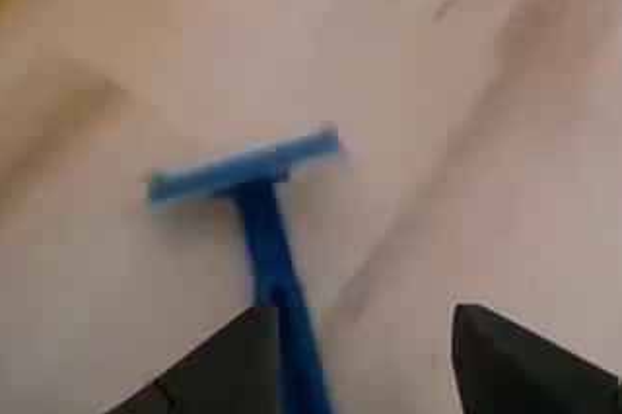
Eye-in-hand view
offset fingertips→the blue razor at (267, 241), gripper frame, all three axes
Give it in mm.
20 mm left; 5 mm up; 33 mm forward
